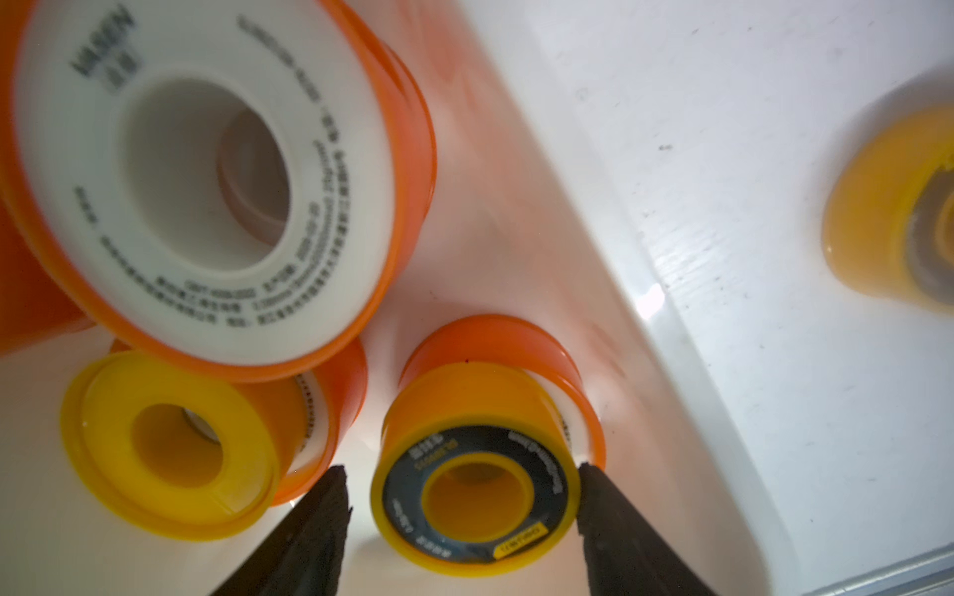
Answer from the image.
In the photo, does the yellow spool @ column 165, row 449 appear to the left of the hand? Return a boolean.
true
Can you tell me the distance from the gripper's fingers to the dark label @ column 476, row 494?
0.3 centimetres
